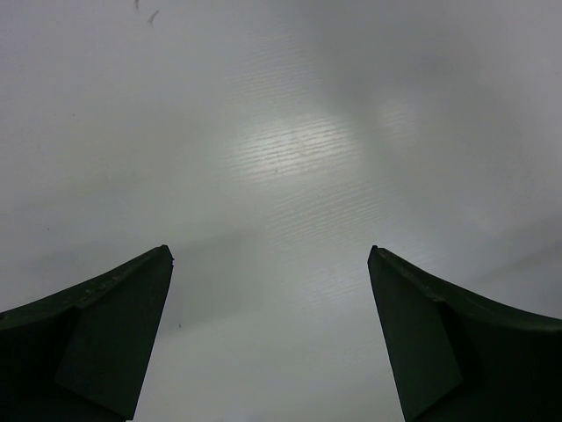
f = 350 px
- point (341, 306) range from camera (cm): 33.9
- point (182, 370) vs point (486, 201) farther: point (486, 201)
- nearer item, point (94, 389) vs point (401, 227): point (94, 389)
- point (253, 287) depth (cm): 31.6
